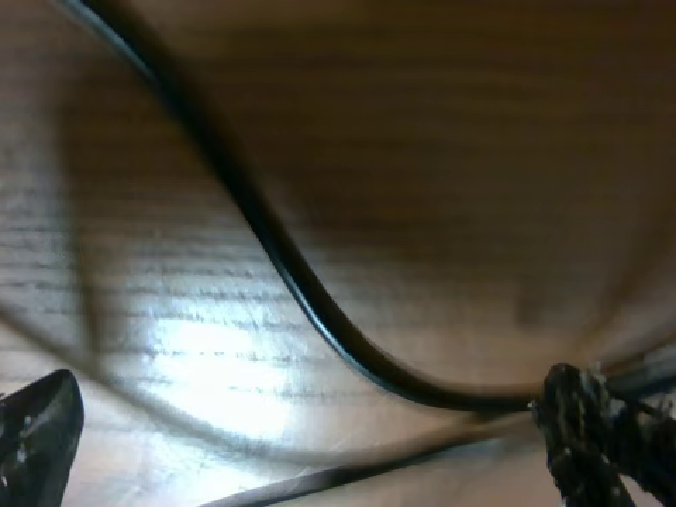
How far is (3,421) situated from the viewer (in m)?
0.073

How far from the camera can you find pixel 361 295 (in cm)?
10.6

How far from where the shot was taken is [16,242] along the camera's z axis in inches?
3.50

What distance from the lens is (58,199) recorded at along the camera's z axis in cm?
8.7

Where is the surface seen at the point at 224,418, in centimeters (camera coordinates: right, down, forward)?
(-2.8, 4.1, 11.1)

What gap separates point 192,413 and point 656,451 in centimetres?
9.1

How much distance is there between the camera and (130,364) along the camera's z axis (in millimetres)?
102

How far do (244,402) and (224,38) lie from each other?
0.081 meters

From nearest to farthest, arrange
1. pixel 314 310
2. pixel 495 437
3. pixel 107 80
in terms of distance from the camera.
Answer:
pixel 107 80 < pixel 314 310 < pixel 495 437

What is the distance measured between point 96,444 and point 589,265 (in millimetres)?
127

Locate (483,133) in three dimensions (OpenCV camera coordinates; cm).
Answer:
(3.0, -2.5, 9.7)

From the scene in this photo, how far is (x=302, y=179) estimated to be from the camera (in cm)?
9.4

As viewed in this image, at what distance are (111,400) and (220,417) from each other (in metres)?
0.026

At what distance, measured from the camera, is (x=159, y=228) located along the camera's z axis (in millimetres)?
93

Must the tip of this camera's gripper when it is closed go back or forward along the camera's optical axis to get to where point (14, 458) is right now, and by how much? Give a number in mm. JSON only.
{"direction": "back", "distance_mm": 21}

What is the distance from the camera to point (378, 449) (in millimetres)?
122

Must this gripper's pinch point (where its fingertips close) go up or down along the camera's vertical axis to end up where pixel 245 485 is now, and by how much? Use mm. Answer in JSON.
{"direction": "down", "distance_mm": 27}

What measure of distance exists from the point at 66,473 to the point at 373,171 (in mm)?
90

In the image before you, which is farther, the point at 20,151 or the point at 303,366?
the point at 303,366

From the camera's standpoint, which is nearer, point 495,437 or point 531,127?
point 531,127

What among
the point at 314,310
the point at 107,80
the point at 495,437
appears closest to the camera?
the point at 107,80

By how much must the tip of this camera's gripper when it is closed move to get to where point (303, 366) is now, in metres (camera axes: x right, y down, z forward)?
(-0.001, -0.007, 0.015)

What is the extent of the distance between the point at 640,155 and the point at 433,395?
0.238ft

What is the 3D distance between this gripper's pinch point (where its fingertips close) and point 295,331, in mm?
20

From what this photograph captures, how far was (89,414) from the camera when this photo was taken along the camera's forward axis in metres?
0.105

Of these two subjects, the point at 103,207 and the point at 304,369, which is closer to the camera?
the point at 103,207

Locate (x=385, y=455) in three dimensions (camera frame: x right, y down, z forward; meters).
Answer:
(0.012, 0.054, 0.123)
